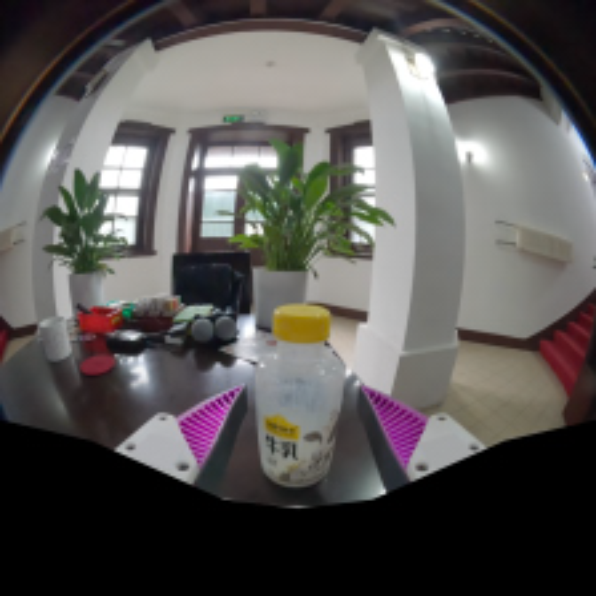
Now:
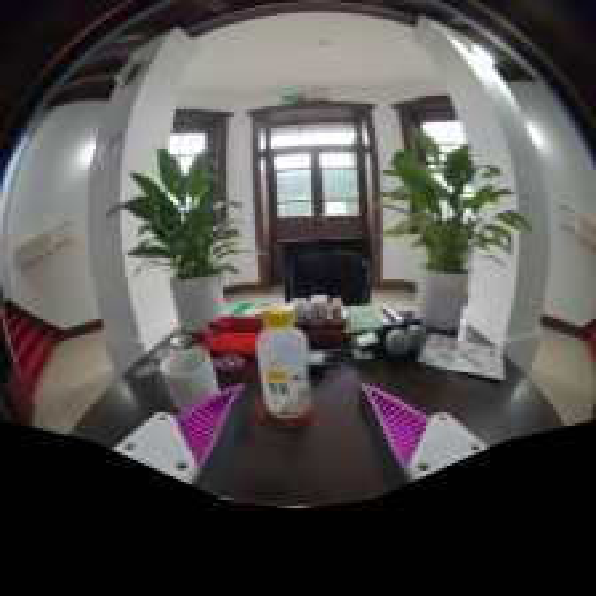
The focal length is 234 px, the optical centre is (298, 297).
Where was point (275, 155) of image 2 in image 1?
[206, 175]
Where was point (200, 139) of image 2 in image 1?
[142, 153]
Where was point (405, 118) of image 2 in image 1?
[336, 142]
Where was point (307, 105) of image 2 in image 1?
[244, 126]
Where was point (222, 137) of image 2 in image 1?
[161, 152]
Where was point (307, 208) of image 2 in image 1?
[228, 230]
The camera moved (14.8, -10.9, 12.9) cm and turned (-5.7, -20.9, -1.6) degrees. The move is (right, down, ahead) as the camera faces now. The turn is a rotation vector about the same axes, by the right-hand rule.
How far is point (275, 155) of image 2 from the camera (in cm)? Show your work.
Same point in image 1: (206, 175)
Lens distortion: too large to triangulate
Estimated depth ≈ 371.7 cm
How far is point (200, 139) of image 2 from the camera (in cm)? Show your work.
Same point in image 1: (142, 153)
Lens distortion: too large to triangulate
Estimated depth ≈ 324.9 cm
